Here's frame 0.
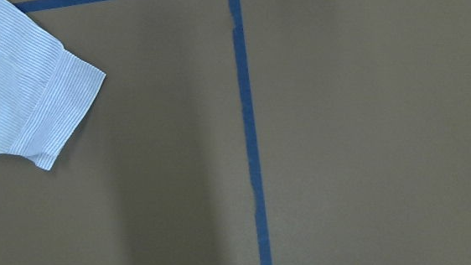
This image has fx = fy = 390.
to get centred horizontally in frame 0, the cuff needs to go right.
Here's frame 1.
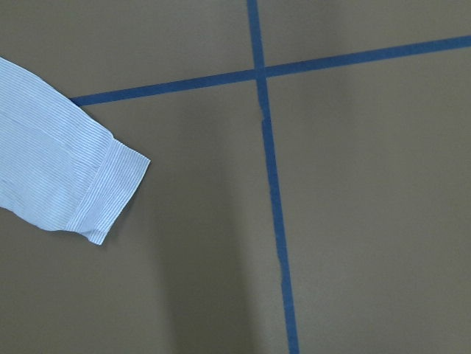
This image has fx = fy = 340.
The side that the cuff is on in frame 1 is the left.
